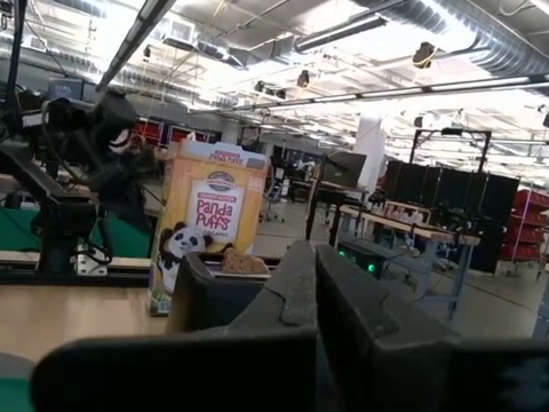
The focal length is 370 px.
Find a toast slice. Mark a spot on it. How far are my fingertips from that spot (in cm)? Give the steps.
Where the fingertips would meet: at (317, 266), depth ≈ 10.9 cm
Toast slice: at (243, 264), depth ≈ 44.8 cm
Ahead = object depth − fingertip depth = 44.8 − 10.9 = 33.9 cm
Right of the fingertips ≈ -5.6 cm
Down from the fingertips ≈ 5.5 cm
Distance = √(ahead² + right² + down²) = √(33.9² + (-5.6)² + 5.5²) = 34.8 cm
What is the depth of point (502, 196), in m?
3.73
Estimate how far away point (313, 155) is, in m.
5.37
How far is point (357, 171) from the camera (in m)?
4.09
